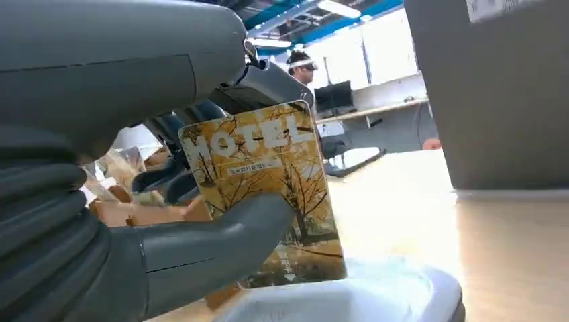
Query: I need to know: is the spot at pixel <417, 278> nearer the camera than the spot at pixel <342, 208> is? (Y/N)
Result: Y
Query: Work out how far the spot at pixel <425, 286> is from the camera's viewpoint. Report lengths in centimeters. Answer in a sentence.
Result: The spot at pixel <425, 286> sits about 10.5 cm away.
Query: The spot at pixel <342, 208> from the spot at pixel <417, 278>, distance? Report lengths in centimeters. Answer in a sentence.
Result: I'd say 18.8 cm.
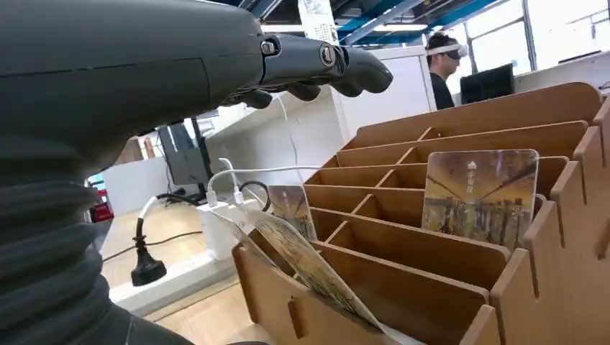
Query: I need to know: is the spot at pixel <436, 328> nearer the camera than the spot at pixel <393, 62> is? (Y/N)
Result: Y
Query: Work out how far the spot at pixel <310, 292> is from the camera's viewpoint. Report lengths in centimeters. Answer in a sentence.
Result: The spot at pixel <310, 292> sits about 14.7 cm away.
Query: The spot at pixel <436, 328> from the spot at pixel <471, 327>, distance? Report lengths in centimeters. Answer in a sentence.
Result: I'd say 2.8 cm.
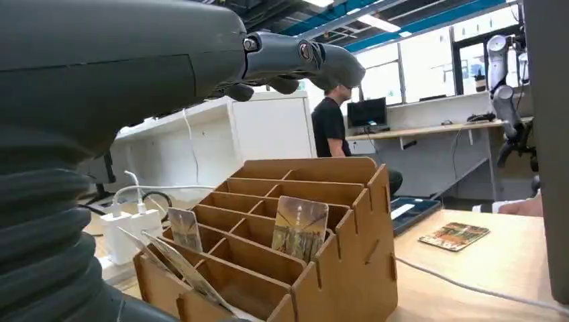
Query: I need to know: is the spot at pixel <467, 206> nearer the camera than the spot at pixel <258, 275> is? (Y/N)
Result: N
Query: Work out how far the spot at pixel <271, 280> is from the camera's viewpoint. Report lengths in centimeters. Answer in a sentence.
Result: The spot at pixel <271, 280> sits about 17.0 cm away.
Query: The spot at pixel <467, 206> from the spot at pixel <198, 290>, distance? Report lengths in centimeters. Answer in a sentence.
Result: I'd say 262.8 cm.
